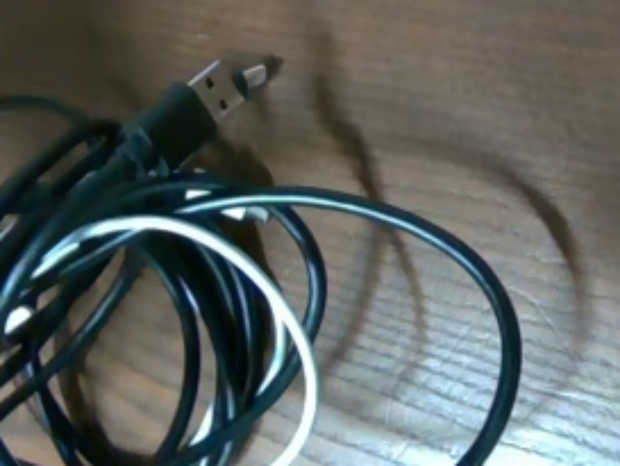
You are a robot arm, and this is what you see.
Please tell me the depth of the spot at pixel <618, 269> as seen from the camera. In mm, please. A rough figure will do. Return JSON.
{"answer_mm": 165}

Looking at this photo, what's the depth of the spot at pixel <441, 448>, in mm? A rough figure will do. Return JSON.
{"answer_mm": 190}

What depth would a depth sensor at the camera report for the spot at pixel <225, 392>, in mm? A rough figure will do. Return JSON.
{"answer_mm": 207}

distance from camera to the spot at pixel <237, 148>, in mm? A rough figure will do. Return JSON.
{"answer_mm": 224}

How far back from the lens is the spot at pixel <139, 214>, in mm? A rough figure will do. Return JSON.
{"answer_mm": 190}

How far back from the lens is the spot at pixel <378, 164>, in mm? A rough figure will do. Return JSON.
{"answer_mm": 199}

